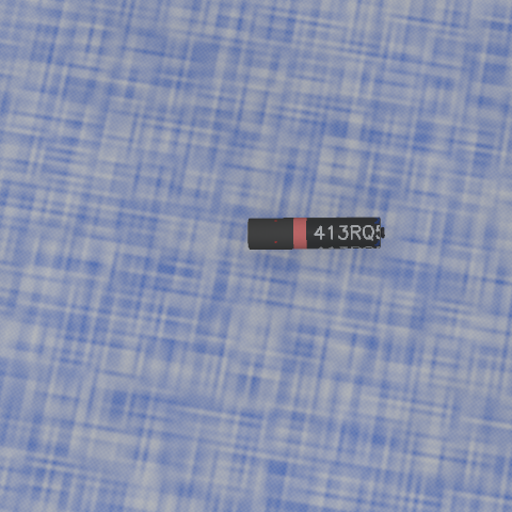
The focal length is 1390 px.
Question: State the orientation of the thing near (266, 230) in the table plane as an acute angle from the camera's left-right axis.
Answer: 0 deg

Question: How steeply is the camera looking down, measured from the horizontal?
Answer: 78 deg

